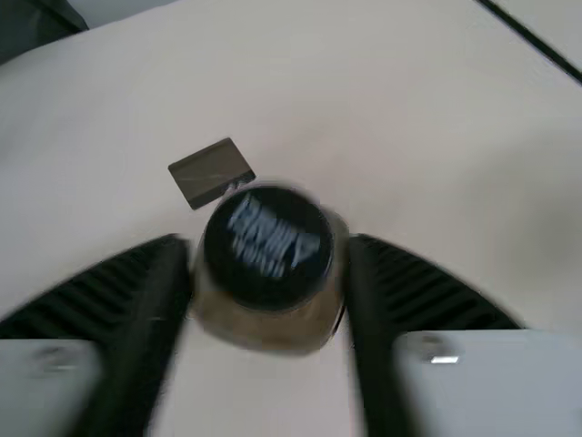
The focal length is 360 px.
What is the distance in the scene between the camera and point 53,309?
83 millimetres

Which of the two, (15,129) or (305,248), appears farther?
(15,129)

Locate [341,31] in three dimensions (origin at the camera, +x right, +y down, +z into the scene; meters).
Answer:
(0.056, -0.203, 0.394)

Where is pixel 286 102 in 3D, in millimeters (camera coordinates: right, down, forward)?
(-4, -108, 347)

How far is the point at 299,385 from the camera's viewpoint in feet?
0.793

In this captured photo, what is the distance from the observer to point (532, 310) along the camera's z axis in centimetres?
27.1

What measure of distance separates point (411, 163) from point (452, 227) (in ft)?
0.222

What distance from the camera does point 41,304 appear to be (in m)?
0.084

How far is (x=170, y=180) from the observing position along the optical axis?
11.98 inches

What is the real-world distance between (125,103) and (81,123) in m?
0.043

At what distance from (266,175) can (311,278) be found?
21.6 centimetres

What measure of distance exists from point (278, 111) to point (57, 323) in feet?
0.959

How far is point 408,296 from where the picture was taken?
0.091 metres

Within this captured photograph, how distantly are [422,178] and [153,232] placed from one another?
0.771ft

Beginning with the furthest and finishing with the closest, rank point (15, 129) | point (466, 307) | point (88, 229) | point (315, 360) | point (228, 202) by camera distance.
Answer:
point (15, 129) > point (88, 229) > point (315, 360) > point (228, 202) > point (466, 307)

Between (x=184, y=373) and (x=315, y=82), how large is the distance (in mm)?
287

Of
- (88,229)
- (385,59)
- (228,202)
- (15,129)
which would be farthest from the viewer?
(385,59)

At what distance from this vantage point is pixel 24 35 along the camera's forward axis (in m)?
0.348

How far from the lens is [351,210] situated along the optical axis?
0.986 ft

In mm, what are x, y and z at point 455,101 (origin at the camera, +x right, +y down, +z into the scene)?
(166, -113, 357)

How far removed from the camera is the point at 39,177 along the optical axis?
299 millimetres

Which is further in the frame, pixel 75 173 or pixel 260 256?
pixel 75 173

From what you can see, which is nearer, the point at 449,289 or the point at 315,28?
the point at 449,289
